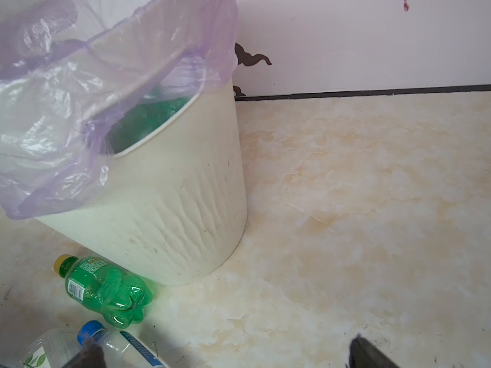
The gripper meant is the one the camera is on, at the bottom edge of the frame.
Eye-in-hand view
**Question:** Determine if the green bottle @ <113, 291> is positioned left of the end effector.
**Answer:** Yes.

**Question:** Is the gripper going to be short of the green bottle @ <113, 291> even after moving 10 inches in the direction it points?
**Answer:** No.

